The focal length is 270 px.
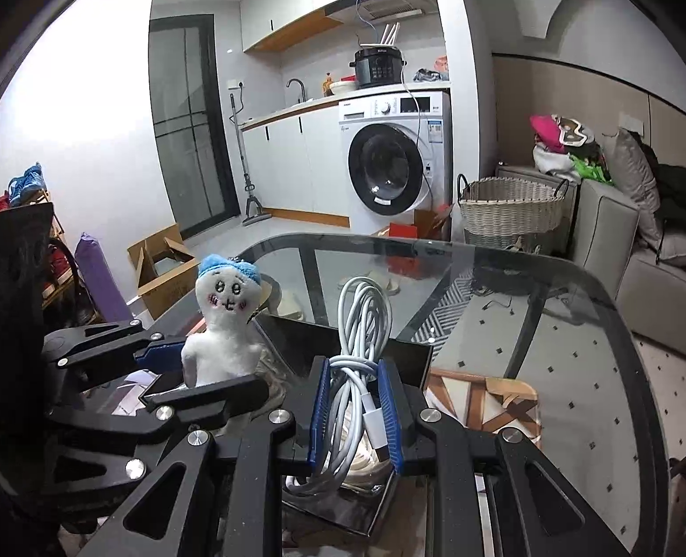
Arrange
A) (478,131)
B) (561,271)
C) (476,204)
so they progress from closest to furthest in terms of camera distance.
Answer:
(561,271) < (476,204) < (478,131)

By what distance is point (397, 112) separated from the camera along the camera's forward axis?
43.08 inches

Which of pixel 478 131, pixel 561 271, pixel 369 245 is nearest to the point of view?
pixel 561 271

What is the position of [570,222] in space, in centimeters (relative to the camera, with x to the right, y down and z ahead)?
(107.8, -29.6, 94.0)

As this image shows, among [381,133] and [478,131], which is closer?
[478,131]

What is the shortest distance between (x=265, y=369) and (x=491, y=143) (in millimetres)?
1477

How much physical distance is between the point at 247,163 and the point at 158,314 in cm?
160.5

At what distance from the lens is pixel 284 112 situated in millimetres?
1639

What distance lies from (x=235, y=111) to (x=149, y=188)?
1.246 m

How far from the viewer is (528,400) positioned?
6.87 inches

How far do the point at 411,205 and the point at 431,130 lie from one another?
37.3 centimetres

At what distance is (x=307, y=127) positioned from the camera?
159.6 cm

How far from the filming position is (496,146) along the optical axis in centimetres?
122.6

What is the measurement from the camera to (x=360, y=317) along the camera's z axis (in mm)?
138

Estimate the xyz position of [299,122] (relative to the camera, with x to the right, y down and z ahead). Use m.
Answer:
(-0.303, -1.067, 1.619)

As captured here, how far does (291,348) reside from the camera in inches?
8.23

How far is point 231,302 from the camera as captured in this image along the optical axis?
0.421ft

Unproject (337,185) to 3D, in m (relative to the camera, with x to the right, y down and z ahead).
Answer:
(-0.036, -0.602, 1.687)

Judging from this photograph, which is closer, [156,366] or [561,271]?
[156,366]

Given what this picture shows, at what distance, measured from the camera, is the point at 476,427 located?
0.168 metres

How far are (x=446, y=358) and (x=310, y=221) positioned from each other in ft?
6.162

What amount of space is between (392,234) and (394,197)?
0.813 ft

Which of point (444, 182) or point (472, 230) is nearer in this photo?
point (472, 230)
